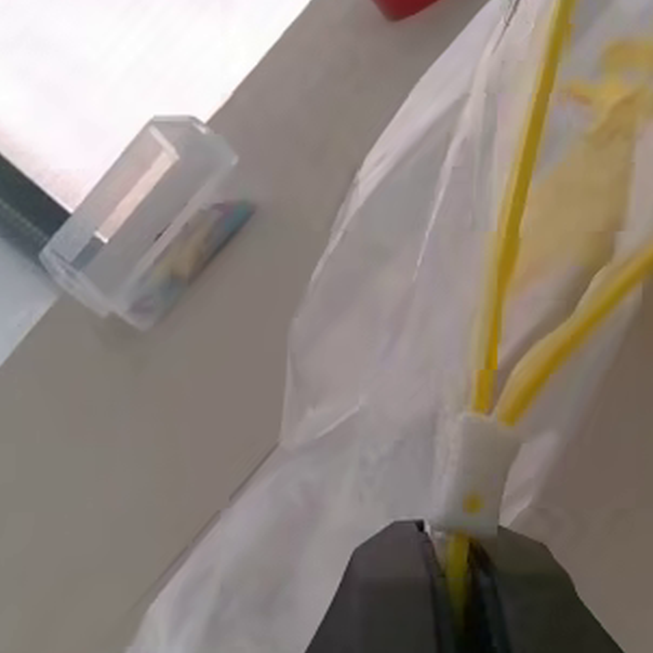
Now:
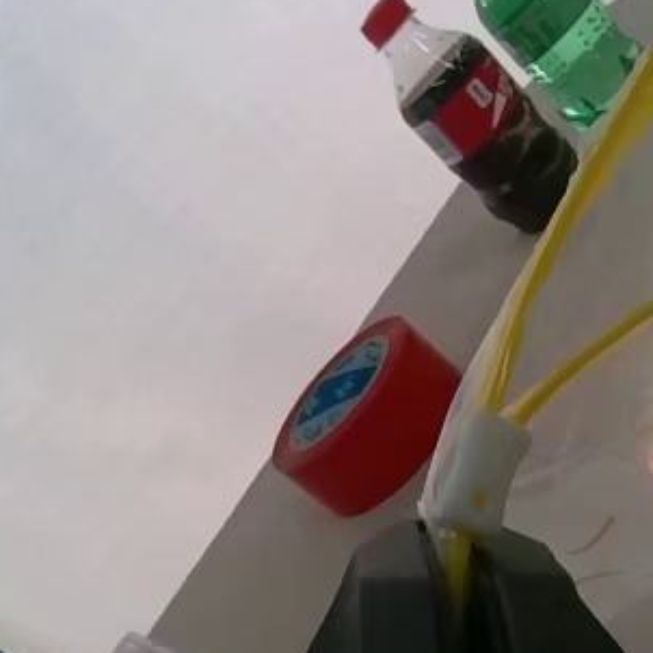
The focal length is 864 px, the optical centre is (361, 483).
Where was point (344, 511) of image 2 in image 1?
[394, 14]
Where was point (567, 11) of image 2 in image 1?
out of view
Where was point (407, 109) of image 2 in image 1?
out of view
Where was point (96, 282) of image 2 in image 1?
out of view
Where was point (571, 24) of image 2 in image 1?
out of view
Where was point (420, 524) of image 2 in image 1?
on the gripper
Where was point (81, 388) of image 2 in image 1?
out of view
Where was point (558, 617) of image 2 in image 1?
on the gripper
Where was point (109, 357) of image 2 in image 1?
out of view
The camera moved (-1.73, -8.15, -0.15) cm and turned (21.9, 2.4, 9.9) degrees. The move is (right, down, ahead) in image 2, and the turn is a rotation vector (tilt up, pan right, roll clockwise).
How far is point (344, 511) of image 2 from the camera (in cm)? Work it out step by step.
In image 1: (394, 14)
Lens distortion: too large to triangulate
Depth by eye ≈ 51.1 cm
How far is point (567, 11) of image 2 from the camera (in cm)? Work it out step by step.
In image 1: out of view, so can't triangulate
Depth by eye ≈ 50.8 cm
